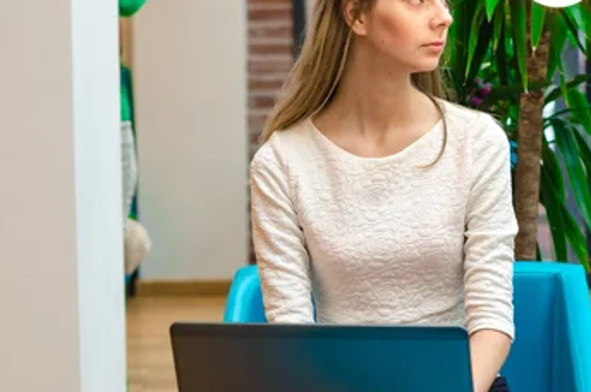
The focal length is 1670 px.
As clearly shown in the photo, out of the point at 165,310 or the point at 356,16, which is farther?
the point at 165,310

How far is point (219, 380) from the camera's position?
6.01ft

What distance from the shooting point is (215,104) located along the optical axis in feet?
28.5

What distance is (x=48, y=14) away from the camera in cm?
361

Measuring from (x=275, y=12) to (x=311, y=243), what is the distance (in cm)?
633

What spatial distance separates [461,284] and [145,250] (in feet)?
14.0

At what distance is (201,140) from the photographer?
8.71 meters

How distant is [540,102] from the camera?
12.0ft

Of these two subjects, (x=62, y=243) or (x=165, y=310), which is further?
(x=165, y=310)

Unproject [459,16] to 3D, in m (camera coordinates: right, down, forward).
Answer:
(0.36, -0.40, 3.70)

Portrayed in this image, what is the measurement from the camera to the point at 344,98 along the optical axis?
267 cm

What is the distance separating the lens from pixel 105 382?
3.98 meters

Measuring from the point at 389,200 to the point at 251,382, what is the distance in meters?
0.78

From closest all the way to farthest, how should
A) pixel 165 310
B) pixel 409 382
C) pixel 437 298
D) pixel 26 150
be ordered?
pixel 409 382
pixel 437 298
pixel 26 150
pixel 165 310

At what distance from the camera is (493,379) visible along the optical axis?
8.20 ft

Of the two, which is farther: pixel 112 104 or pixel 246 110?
pixel 246 110

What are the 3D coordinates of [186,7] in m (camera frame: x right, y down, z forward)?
(-0.56, -0.96, 8.61)

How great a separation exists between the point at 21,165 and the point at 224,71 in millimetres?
5078

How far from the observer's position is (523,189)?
12.0 ft

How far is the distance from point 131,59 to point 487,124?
625cm

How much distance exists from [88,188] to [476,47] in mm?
924

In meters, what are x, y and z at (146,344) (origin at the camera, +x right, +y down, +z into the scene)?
(-0.65, 0.65, 7.31)

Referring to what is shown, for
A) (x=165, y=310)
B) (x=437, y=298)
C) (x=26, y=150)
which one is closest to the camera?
(x=437, y=298)
